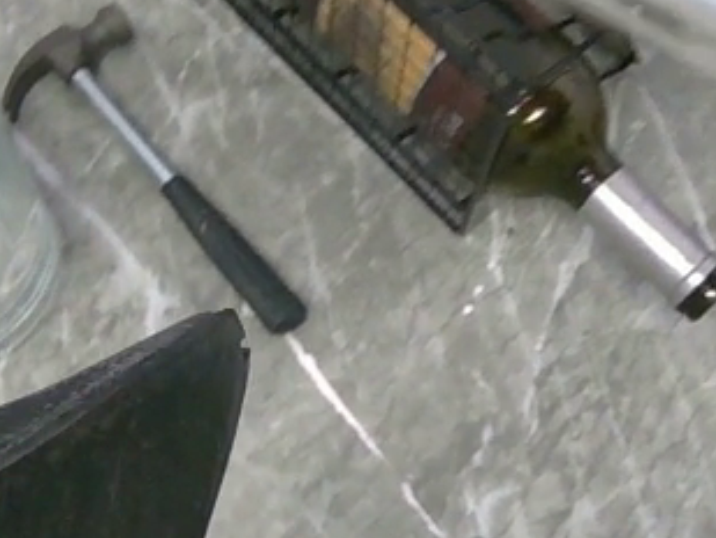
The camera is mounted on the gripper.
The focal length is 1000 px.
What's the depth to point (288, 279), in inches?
17.6
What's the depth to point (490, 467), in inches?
16.7
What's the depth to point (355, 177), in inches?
18.3
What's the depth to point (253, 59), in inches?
19.0
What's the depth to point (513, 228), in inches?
18.2
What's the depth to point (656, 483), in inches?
16.8
